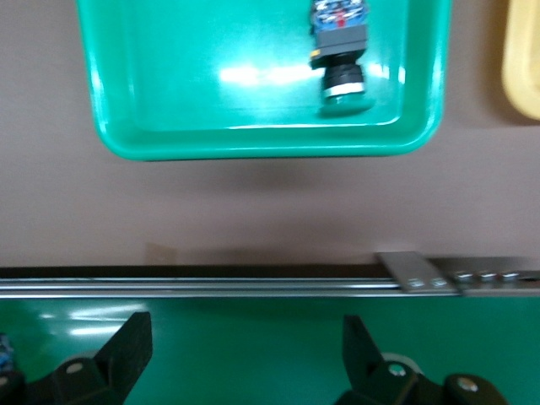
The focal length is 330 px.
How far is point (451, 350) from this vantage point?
0.216 m

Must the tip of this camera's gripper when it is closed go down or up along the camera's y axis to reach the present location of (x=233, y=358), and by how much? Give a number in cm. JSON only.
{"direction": "down", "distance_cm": 4.9}

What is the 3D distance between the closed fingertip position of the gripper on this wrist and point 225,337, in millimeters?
74

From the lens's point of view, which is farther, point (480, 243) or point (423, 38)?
point (480, 243)

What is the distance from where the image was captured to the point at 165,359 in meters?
0.234

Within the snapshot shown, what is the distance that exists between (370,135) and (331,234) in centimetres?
8.8

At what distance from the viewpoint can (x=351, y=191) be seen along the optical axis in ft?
0.874

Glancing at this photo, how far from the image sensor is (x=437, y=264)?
10.84 inches

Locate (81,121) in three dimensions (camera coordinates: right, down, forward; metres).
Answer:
(-0.159, -0.069, 0.270)

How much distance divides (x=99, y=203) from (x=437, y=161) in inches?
11.22

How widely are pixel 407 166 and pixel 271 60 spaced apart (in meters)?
0.135

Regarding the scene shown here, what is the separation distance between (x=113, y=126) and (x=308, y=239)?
17.9 centimetres

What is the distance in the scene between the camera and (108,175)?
0.279m

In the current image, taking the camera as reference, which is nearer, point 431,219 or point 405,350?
point 405,350

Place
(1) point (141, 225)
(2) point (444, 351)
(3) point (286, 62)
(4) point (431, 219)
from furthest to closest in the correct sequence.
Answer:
(1) point (141, 225) > (4) point (431, 219) > (3) point (286, 62) > (2) point (444, 351)

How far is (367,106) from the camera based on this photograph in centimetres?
24.9

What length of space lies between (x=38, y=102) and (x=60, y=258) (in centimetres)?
13.9

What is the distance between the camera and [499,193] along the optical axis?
258mm

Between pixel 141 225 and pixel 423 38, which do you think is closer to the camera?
pixel 423 38

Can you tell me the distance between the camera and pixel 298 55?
24.4 cm

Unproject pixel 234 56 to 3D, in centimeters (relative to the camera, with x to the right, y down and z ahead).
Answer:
(-2.9, -11.2, 24.7)

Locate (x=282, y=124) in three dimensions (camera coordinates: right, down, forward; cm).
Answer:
(0.8, -6.2, 25.6)

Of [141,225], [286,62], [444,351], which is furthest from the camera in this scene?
[141,225]

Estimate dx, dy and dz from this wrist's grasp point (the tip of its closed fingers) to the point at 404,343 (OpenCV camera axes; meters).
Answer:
(0.100, 0.034, 0.054)

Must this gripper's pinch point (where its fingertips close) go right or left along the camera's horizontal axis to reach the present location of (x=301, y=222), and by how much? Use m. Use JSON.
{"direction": "right", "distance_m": 0.036}

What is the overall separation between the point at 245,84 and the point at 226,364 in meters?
0.208

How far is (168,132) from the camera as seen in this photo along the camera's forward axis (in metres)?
0.262
